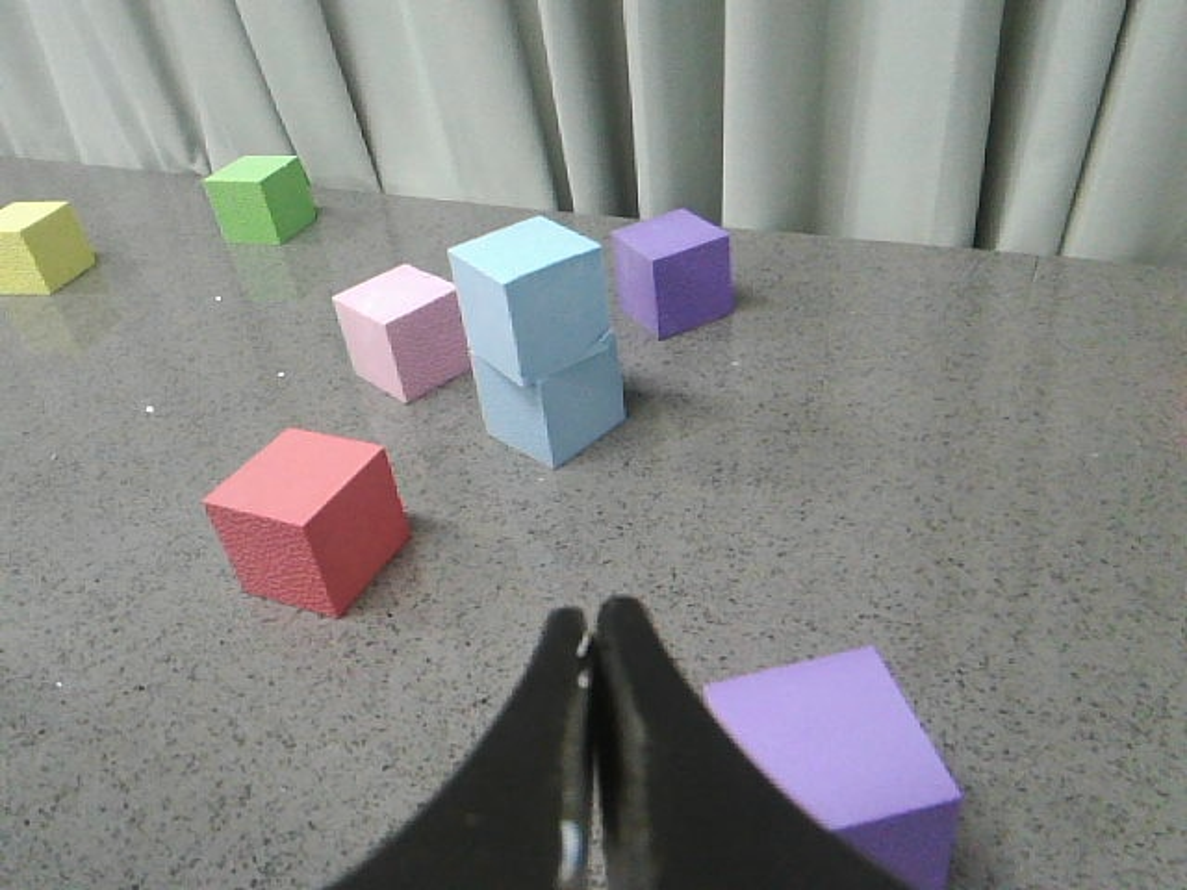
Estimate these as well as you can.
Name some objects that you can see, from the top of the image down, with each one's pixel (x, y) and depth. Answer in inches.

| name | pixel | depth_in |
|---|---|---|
| green cube | [255, 199] | 31.7 |
| yellow cube | [43, 245] | 31.0 |
| purple cube | [674, 275] | 23.5 |
| light blue cube | [533, 293] | 17.9 |
| pink cube | [401, 327] | 22.2 |
| light blue cube | [551, 419] | 19.6 |
| pink cube | [310, 518] | 16.1 |
| purple cube | [837, 735] | 11.4 |

